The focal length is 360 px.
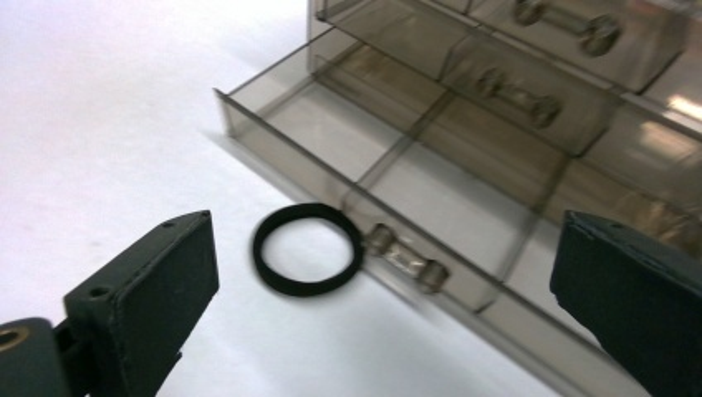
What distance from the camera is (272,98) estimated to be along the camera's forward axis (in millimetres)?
205

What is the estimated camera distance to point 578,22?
0.121 meters

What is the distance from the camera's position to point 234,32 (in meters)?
0.246

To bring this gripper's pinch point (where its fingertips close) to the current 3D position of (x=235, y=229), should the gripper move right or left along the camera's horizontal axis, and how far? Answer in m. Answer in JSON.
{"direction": "left", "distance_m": 0.059}

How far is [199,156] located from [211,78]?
6.2 cm

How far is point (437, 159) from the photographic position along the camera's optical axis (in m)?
0.197

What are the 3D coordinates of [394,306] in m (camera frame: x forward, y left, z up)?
(0.147, -0.018, -0.044)

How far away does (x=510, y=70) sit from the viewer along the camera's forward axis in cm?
14.8

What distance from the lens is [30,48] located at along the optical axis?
0.700 ft

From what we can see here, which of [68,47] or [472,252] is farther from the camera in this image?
[68,47]

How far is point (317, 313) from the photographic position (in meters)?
0.142

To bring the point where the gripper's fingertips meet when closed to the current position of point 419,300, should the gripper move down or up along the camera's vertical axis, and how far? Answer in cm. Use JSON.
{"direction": "down", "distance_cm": 3.6}

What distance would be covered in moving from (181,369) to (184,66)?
0.174 meters

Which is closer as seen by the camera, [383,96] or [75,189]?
[75,189]

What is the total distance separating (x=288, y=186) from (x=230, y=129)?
0.042 meters

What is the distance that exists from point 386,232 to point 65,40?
235mm

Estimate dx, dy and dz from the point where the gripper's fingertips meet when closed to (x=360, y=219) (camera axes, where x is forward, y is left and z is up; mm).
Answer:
(43, 5, -3)

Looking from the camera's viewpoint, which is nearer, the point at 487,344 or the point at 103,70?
the point at 487,344

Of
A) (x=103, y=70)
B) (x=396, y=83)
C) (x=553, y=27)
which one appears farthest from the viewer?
(x=103, y=70)

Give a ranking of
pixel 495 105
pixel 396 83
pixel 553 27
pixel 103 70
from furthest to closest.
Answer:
1. pixel 103 70
2. pixel 396 83
3. pixel 495 105
4. pixel 553 27

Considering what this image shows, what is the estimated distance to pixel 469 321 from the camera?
14.7 centimetres

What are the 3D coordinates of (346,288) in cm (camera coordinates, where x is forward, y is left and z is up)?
(14.9, 0.1, -3.8)

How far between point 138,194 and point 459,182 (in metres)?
0.156

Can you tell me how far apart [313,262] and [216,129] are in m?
0.093

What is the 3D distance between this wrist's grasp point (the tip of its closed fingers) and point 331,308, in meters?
0.051

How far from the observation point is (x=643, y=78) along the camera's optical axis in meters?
0.124

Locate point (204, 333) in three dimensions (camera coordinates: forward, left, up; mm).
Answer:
(132, 54, -50)
